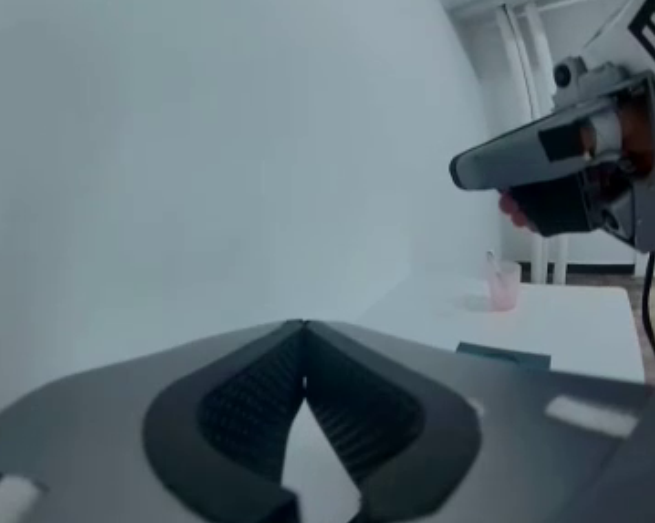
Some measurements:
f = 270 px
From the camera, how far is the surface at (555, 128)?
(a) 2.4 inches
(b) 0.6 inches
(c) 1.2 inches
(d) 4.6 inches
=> d
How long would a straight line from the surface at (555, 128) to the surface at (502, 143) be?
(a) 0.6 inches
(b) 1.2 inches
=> b
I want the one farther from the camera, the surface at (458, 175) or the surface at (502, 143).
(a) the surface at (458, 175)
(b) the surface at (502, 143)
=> a
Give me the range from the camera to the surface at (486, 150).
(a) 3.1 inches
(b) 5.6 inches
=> b
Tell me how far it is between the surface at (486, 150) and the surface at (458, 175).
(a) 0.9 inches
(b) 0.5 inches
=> a
